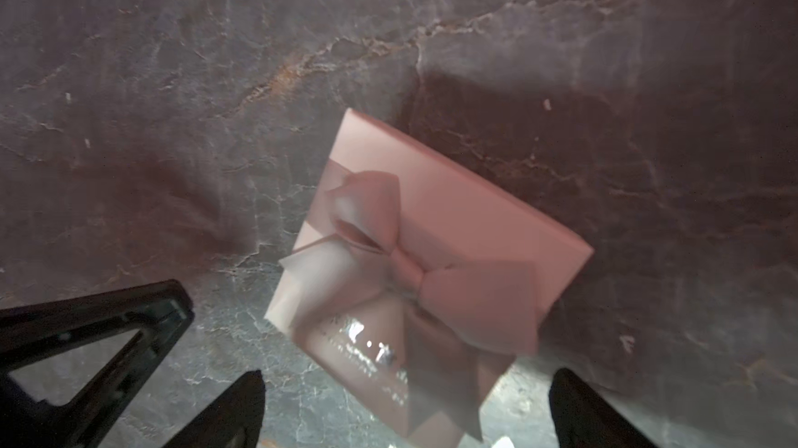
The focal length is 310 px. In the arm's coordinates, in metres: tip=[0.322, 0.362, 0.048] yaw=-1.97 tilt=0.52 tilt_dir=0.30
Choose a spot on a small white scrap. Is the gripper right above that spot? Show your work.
Small white scrap: at (504, 446)
Where the gripper would land: (404, 391)
Gap right in the image ≈ 0.029 m
Gap up in the image ≈ -0.035 m
Image right, in the arm's axes = (cos(yaw), sin(yaw)) = (cos(-1.97), sin(-1.97)) = (-0.389, -0.921)
Image up, in the arm's axes = (-sin(yaw), cos(yaw)) = (0.921, -0.389)
Move = gap right × image right + gap up × image up = 0.029 × (-0.389, -0.921) + (-0.035) × (0.921, -0.389) = (-0.044, -0.013) m
Goal = tip + move = (0.322, 0.362) + (-0.044, -0.013) = (0.278, 0.349) m
Length of the move = √((-0.044)² + (-0.013)²) = 0.046 m
Lined up (within 0.02 m)? 0.046 ≥ 0.02, so no
